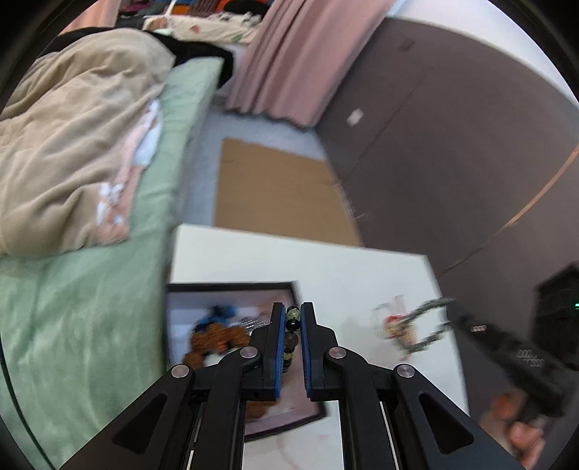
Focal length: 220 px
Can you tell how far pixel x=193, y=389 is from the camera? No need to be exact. Close to 0.06 meters.
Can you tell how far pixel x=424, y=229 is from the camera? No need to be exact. Close to 0.74 meters.
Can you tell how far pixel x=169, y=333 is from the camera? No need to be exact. Close to 0.12 meters.
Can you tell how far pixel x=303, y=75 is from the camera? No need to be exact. Close to 1.13 meters.
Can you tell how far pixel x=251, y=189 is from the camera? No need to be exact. Close to 0.97 meters.
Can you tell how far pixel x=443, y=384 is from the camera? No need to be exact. Close to 0.26 meters.
